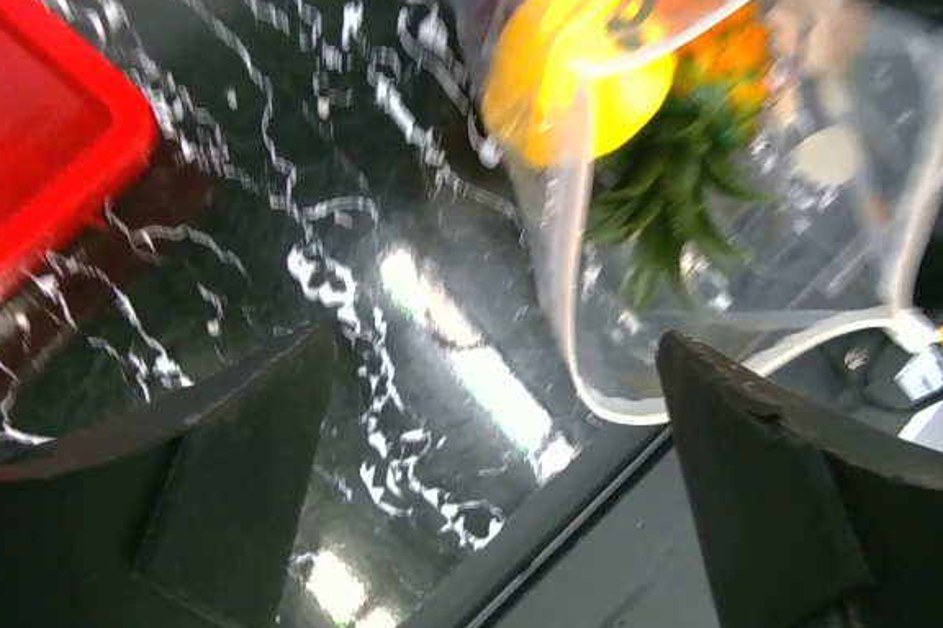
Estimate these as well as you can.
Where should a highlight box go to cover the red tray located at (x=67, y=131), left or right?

Left

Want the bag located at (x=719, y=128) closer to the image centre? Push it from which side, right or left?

Right

